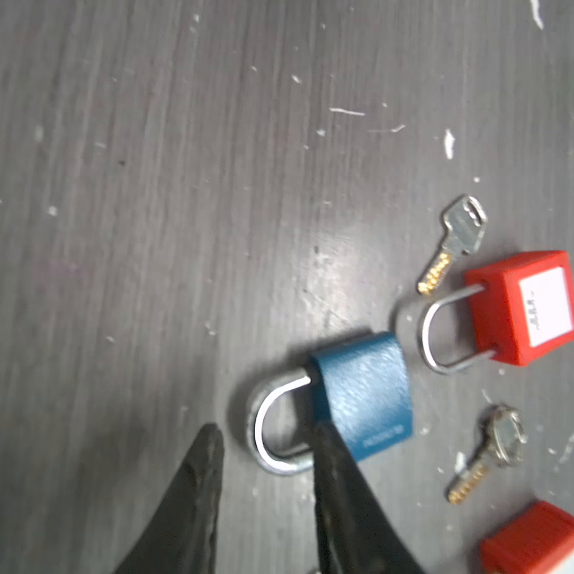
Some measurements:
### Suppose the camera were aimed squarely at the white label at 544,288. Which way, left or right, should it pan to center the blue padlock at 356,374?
Left.

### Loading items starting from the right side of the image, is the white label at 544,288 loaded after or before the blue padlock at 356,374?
Before.

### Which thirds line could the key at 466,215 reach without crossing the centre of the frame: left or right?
Right.

